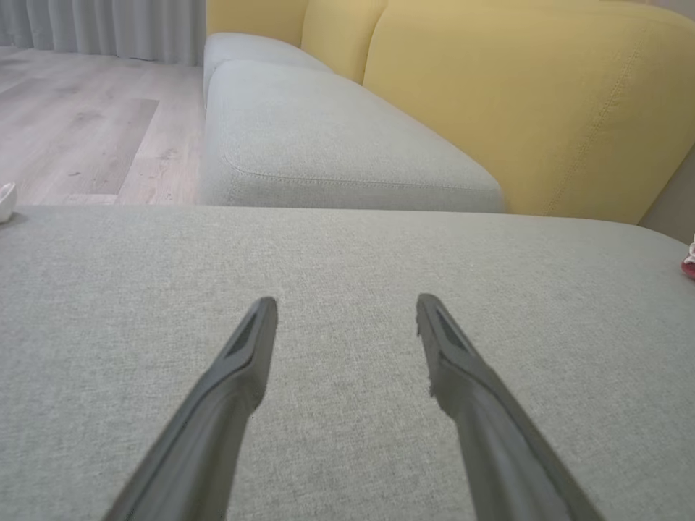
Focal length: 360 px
> Report the depth value at the surface at x=600, y=369. Answer in centimeters. Just the number.
22.7
> Does the surface at x=564, y=307 lie beyond 10 cm of the camera? (yes/no)
yes
> Range to the surface at x=596, y=154? Answer in centimeters. Just the number.
63.1
